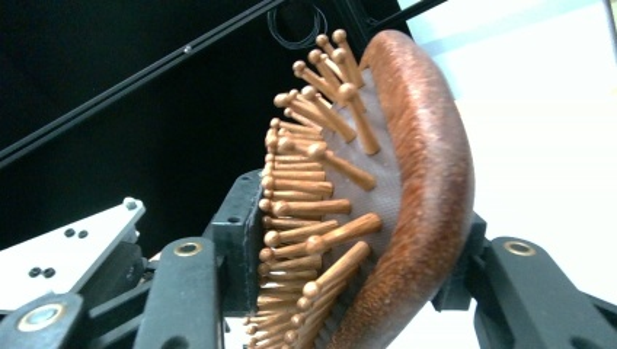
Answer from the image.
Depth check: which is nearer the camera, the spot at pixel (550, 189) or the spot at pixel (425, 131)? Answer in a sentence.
That's the spot at pixel (425, 131).

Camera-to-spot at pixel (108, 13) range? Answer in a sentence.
It's roughly 3 ft from the lens.

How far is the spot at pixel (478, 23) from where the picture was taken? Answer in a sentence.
That's 4 ft.

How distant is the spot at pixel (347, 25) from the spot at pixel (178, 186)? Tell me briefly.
approx 3 ft

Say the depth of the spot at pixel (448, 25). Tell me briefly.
5 ft from the camera.

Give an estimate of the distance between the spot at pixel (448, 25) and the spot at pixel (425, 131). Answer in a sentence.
My estimate is 5 ft.

